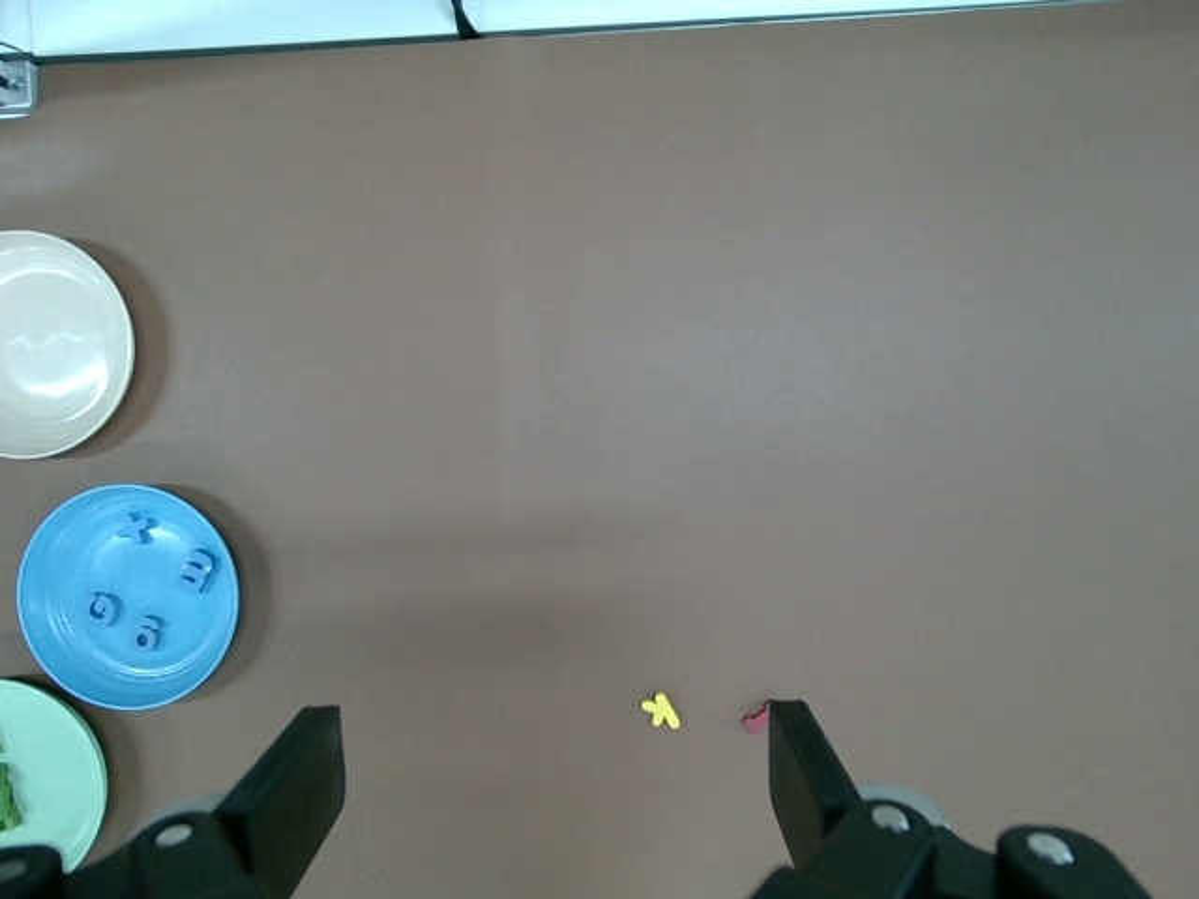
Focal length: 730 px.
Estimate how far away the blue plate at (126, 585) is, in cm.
64.5
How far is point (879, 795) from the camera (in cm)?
62.5
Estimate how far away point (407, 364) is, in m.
0.64
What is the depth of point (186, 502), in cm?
62.4
